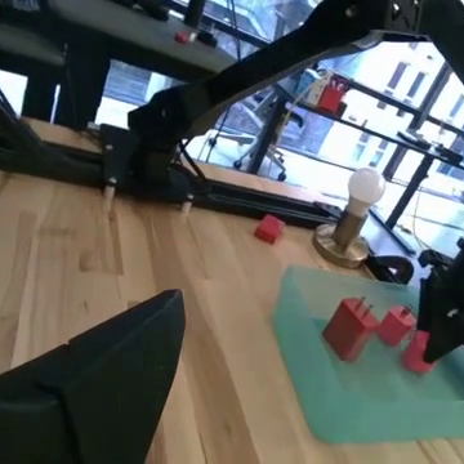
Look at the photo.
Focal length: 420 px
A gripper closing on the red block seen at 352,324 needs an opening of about 5 centimetres.
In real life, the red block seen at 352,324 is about 7 centimetres long.
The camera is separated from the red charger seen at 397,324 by 54 centimetres.
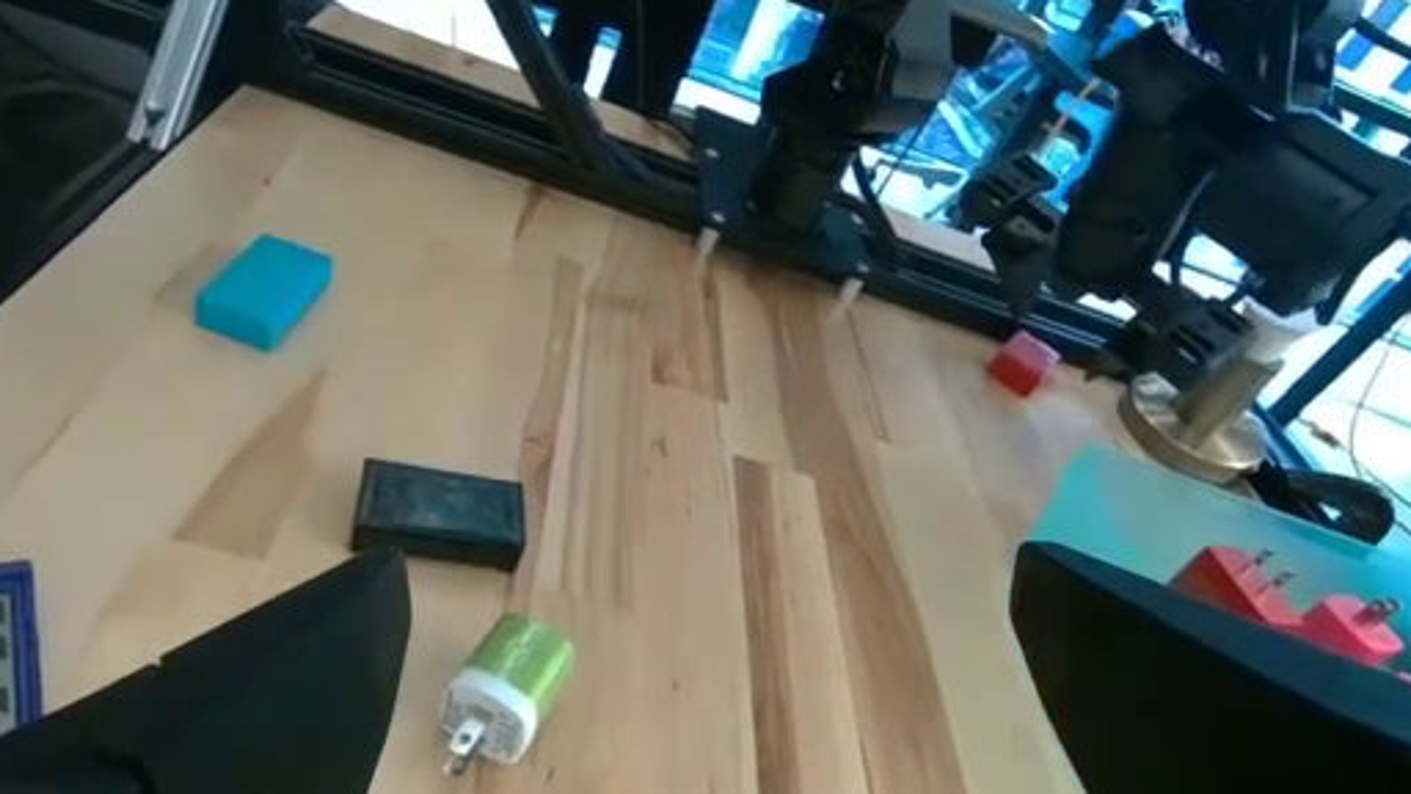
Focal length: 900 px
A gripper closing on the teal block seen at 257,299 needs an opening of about 4 centimetres.
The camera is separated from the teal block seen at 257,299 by 38 centimetres.
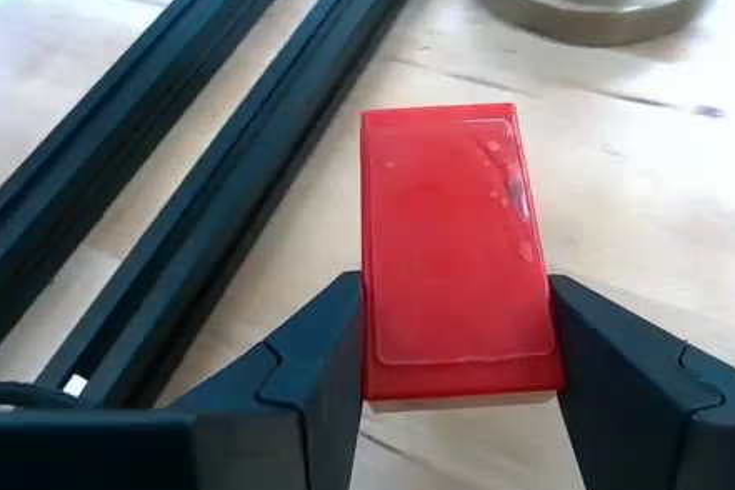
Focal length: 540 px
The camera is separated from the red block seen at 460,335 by 9 centimetres.
